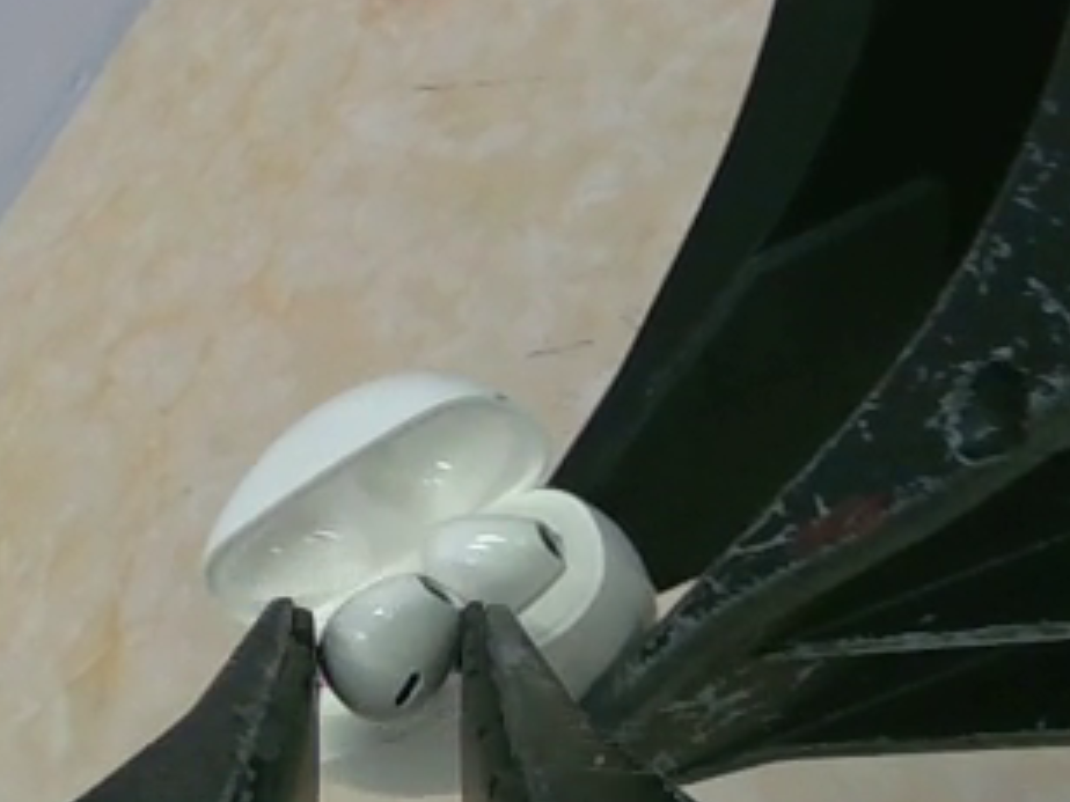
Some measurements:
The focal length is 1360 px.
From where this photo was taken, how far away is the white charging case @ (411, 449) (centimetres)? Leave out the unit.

15.6

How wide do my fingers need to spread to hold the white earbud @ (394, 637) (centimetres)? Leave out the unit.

1.6

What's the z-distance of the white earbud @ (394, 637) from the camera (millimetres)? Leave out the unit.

148

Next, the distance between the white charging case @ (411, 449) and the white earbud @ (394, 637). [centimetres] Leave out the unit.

2.2

